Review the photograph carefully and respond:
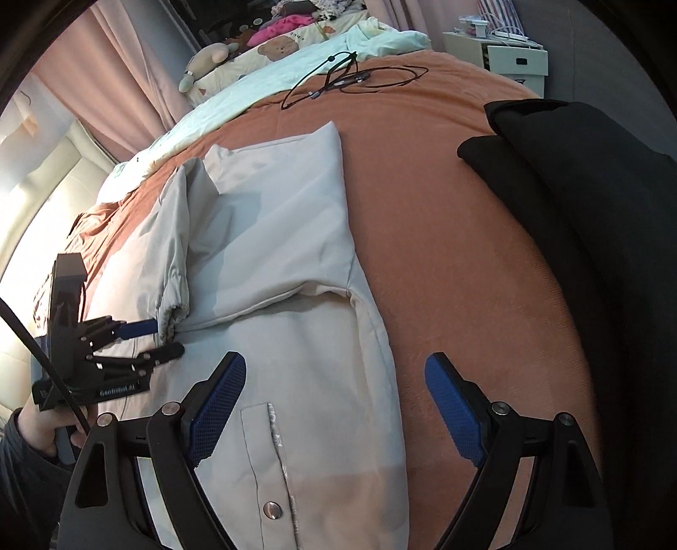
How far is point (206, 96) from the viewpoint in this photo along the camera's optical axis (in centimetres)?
91.6

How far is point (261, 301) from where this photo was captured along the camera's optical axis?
0.211 metres

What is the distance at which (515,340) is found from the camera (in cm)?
14.8

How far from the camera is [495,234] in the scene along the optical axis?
0.189 m

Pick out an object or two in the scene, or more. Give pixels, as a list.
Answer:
- orange bedspread [444, 237]
- snap button [272, 510]
- cuff [172, 313]
- large cream jacket [288, 262]
- black cable [351, 78]

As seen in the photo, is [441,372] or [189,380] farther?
[189,380]

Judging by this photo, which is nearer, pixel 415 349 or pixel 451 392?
pixel 451 392

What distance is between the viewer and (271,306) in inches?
8.41

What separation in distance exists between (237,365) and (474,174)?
26.5 centimetres

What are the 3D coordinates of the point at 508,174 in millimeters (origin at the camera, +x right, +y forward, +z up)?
(153, 185, 103)

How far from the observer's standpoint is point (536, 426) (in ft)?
0.203

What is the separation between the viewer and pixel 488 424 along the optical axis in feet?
0.212

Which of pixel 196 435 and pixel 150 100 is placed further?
pixel 150 100

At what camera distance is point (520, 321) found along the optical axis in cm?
15.2

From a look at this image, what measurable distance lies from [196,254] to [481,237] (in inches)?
11.19

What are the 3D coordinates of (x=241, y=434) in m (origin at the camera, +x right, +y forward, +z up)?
(-0.072, 0.168, -0.108)

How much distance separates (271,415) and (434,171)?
0.877ft
